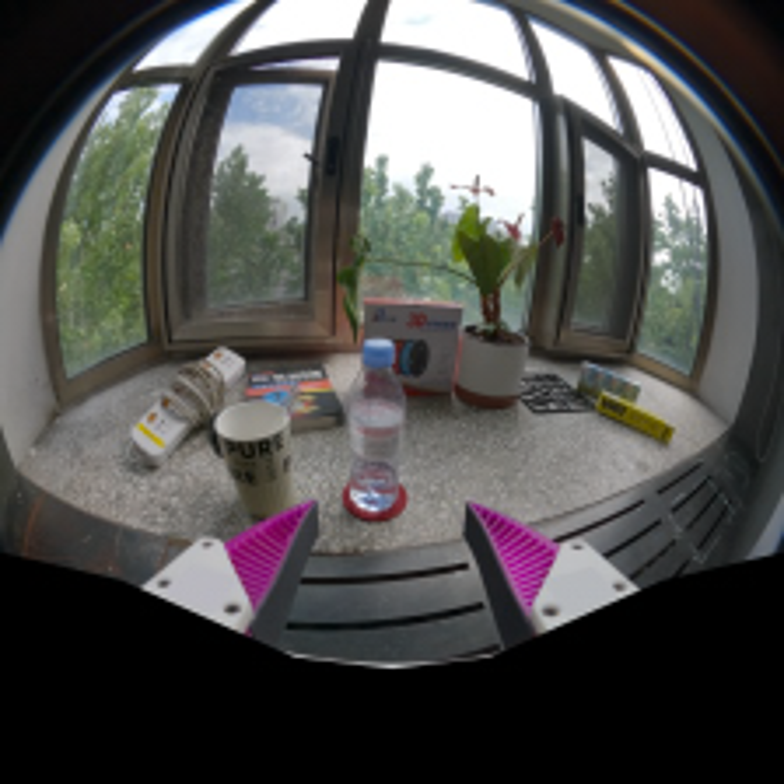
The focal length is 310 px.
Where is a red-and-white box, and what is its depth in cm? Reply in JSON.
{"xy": [425, 337], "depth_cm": 64.3}
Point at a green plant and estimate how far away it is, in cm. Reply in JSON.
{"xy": [491, 257], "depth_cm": 53.7}
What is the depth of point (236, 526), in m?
0.322
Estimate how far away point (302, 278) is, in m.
0.868
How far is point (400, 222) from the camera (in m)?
0.846
